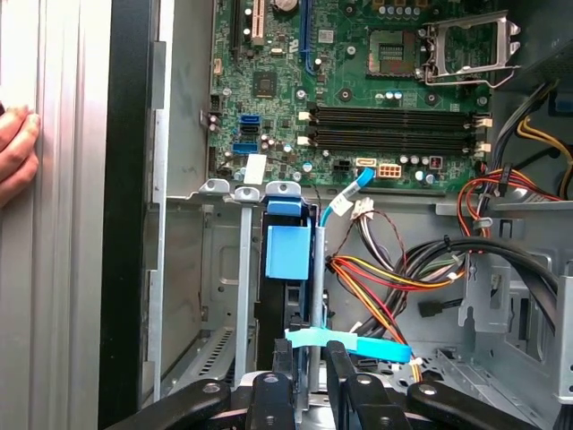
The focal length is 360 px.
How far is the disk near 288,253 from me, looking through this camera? 174 millimetres
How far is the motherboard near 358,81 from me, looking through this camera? 308 millimetres
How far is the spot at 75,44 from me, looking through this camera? 336 millimetres
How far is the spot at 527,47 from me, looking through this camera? 267 millimetres
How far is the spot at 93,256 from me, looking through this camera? 342 millimetres
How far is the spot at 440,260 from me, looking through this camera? 307 millimetres
